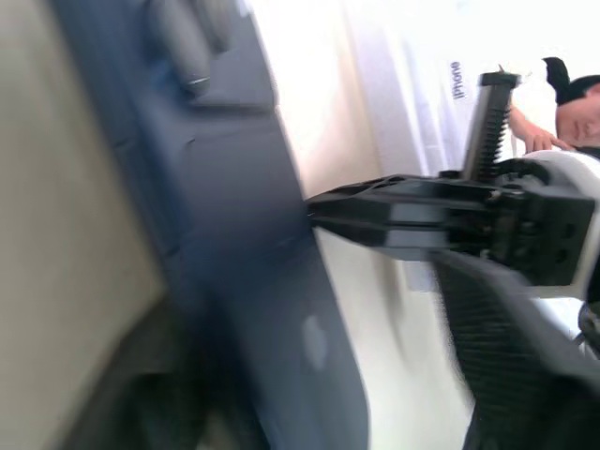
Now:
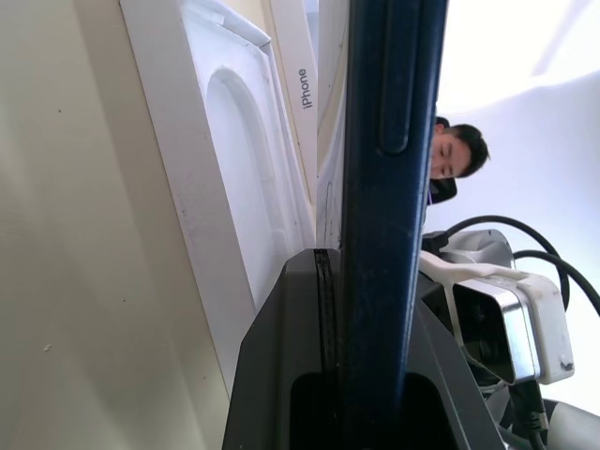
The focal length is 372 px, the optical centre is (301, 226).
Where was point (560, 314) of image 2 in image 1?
out of view
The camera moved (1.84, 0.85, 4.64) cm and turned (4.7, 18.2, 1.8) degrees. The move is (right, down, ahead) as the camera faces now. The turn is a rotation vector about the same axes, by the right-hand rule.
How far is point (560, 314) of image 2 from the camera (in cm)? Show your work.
Match in image 1: out of view, so can't triangulate
Depth ~ 14.5 cm
